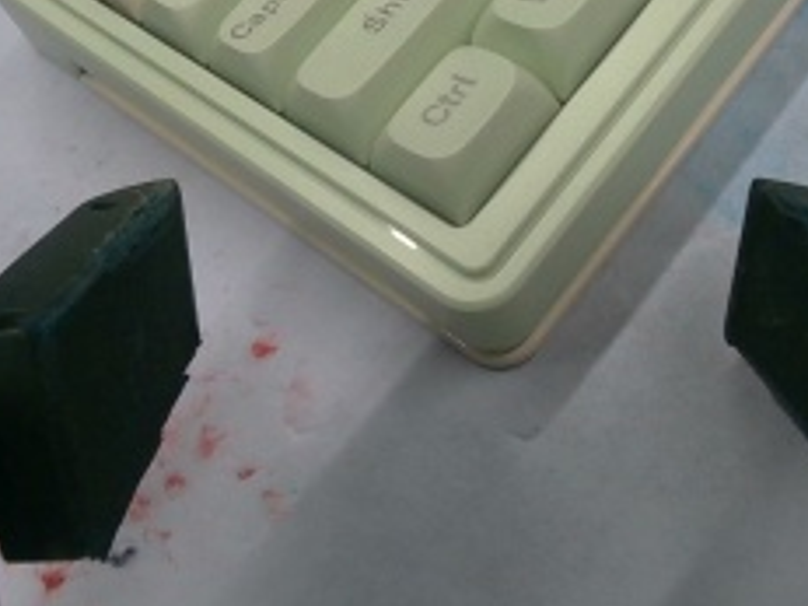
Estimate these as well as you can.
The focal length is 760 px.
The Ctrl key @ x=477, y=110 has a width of 0.8 inches.
